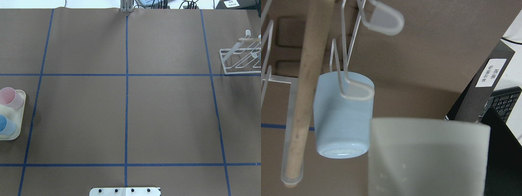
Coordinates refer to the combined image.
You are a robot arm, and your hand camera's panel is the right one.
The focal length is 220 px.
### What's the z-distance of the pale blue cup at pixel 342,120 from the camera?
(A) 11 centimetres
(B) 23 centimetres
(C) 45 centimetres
B

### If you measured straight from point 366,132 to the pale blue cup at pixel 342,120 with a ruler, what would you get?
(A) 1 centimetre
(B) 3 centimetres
B

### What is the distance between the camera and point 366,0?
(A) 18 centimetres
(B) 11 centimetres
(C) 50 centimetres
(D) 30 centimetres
D

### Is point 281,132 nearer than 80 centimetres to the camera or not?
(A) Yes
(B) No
A

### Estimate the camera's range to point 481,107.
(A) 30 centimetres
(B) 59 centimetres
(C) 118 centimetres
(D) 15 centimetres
B

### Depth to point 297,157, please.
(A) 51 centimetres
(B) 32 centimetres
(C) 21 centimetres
C

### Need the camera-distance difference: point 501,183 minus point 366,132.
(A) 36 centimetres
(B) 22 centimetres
B

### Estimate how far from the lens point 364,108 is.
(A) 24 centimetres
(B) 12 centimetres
A

